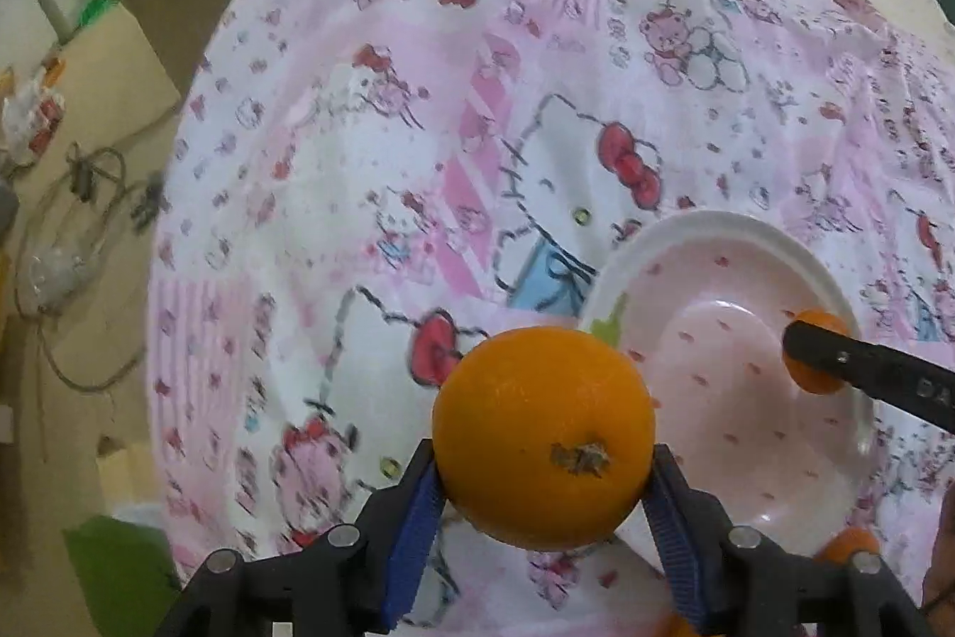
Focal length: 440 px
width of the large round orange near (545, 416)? Around 52mm
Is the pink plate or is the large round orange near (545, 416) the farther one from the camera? The pink plate
